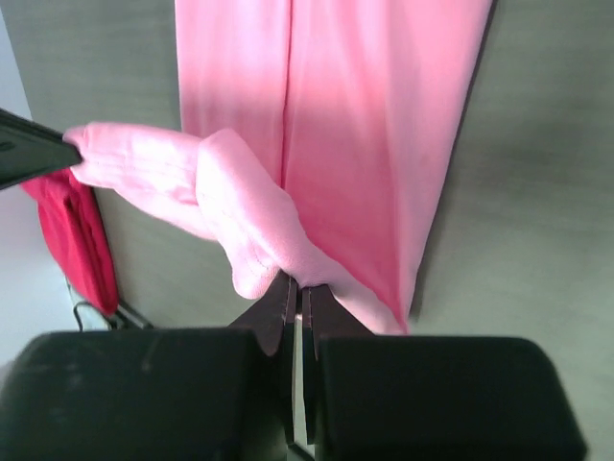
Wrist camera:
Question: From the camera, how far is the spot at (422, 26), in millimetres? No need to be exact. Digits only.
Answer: 174

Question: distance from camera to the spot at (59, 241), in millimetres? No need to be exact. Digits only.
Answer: 613

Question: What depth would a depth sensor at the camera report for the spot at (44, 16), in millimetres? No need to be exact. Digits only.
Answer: 459

